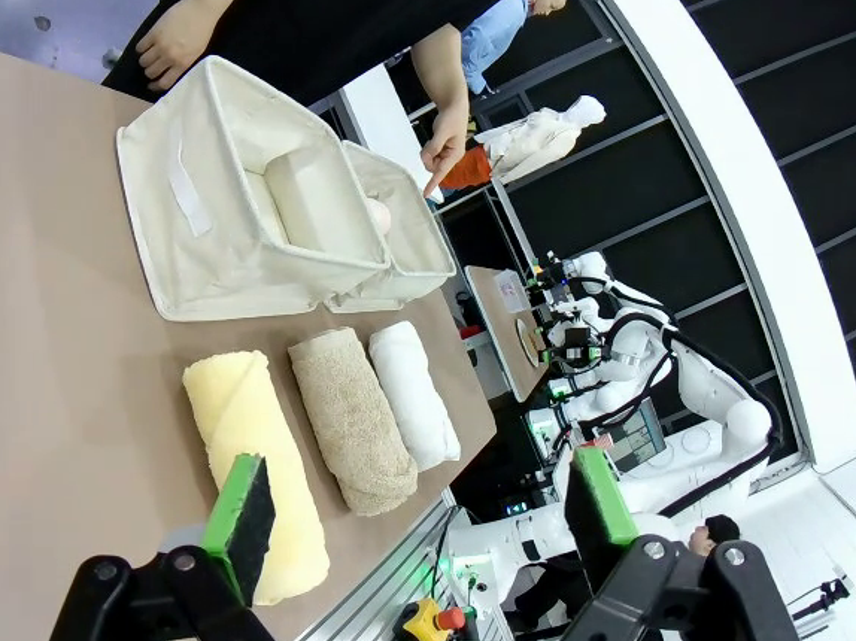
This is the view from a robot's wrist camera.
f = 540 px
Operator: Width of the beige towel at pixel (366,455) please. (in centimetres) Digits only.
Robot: 8.9
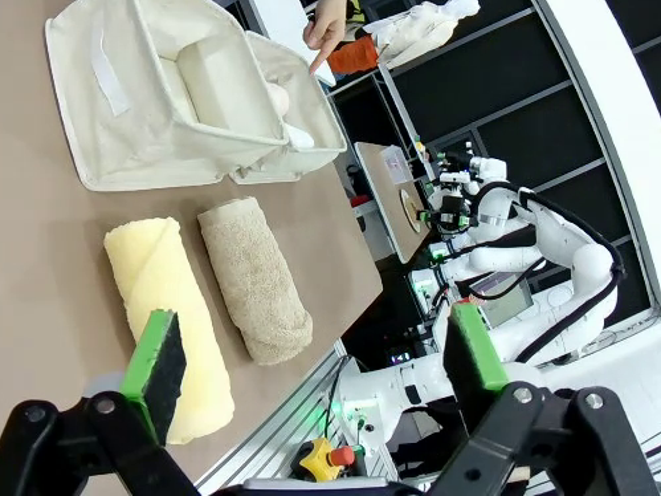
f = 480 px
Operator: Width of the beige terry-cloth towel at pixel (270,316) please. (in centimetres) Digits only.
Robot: 8.7
